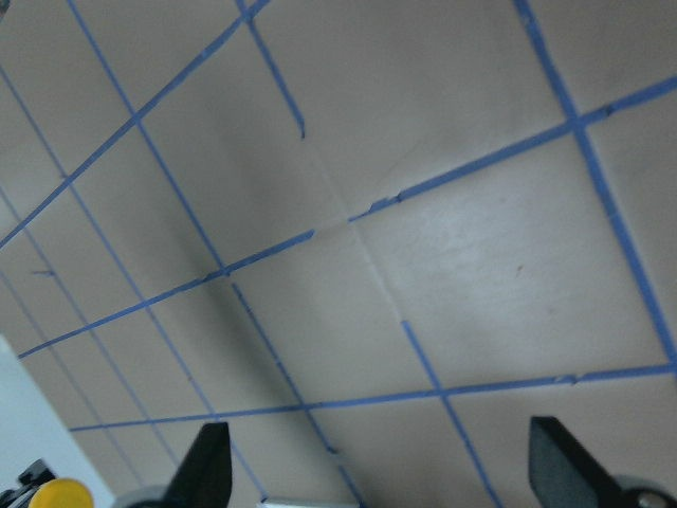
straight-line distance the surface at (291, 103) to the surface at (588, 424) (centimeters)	46.2
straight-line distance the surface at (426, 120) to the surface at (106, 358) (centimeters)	86.8
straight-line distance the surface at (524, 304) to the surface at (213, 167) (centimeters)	40.7
